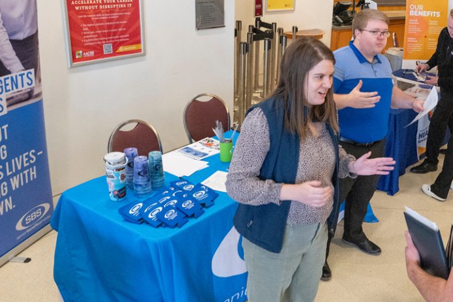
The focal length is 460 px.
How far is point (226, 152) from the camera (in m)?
2.814
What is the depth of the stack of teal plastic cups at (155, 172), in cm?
246.5
